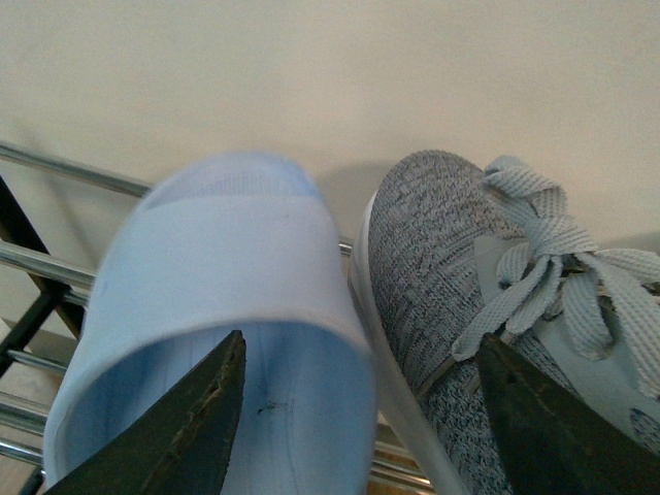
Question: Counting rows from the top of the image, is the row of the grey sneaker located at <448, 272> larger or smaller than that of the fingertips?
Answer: The row number is smaller for the grey sneaker located at <448, 272>.

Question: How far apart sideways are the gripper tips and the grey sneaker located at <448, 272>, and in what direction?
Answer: 2.9 centimeters to the right or so.

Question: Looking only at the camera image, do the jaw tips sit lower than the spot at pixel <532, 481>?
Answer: No.

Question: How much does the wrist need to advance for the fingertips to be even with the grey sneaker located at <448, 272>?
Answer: About 3.3 centimeters.

